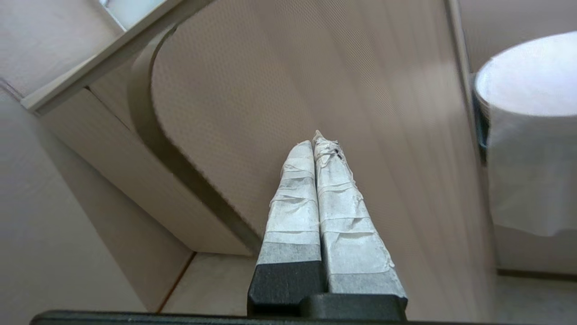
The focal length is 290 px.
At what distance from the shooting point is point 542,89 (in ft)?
1.631

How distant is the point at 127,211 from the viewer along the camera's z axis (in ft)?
4.174

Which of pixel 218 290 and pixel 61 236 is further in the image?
pixel 218 290

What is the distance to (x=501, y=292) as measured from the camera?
0.741 m

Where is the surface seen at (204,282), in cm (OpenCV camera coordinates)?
(-38.3, 53.6, 132.2)

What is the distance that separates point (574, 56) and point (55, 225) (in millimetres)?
1529

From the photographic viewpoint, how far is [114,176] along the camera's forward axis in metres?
1.144

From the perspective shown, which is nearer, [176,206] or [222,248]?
[176,206]

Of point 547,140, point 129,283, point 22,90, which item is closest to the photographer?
point 547,140

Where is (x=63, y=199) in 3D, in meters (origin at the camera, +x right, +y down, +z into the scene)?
(-0.850, 0.129, 1.084)

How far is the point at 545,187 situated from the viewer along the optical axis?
1.701 ft

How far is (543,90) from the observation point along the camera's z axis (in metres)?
0.495

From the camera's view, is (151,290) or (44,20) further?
(151,290)

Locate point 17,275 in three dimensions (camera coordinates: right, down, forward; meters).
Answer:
(-0.900, 0.366, 0.955)

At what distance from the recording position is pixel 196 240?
4.367 ft

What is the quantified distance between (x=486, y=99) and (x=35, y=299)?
1445 millimetres

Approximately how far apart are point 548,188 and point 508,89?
0.635ft

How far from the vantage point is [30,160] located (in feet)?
3.336

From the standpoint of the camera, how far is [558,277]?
69.6 cm

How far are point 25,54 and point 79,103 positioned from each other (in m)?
0.437

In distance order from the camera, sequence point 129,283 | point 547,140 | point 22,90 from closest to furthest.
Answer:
point 547,140
point 22,90
point 129,283

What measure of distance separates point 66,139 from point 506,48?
1.436 meters

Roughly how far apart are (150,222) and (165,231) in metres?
0.087
